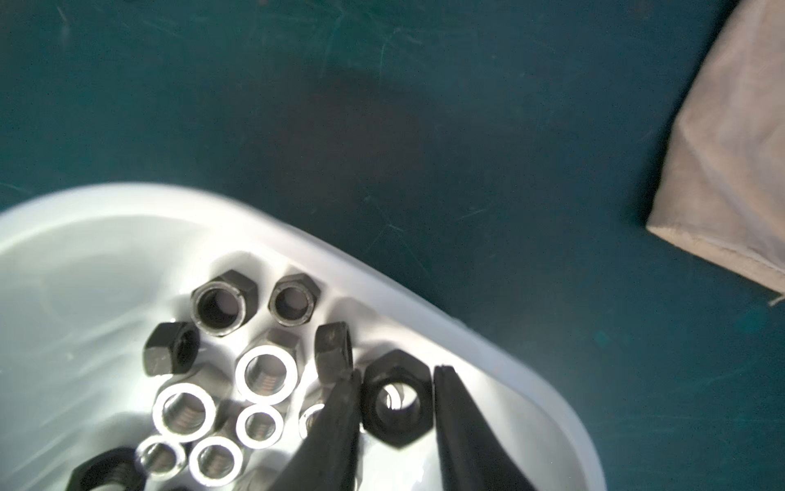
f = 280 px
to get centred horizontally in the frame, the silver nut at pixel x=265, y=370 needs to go right.
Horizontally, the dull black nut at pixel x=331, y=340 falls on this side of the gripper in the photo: left
